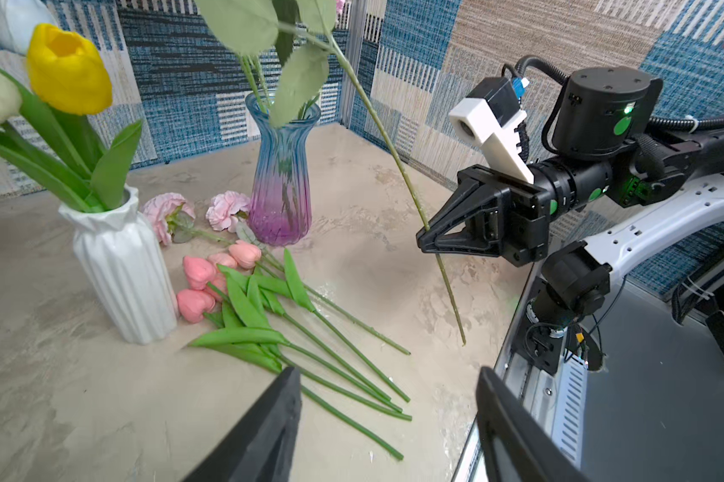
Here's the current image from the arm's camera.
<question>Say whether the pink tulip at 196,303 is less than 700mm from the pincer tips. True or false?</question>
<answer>True.</answer>
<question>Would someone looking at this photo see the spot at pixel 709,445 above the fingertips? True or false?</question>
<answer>False.</answer>
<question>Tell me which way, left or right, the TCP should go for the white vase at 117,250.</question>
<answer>Left.</answer>
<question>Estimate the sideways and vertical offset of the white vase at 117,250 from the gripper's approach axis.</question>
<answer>Left: 244mm, then down: 49mm.</answer>
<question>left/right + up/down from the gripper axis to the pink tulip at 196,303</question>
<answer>Left: 241mm, then down: 158mm.</answer>
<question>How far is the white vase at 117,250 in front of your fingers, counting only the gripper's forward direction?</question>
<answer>154mm.</answer>
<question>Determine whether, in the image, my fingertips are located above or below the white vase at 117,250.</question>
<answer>Below.</answer>
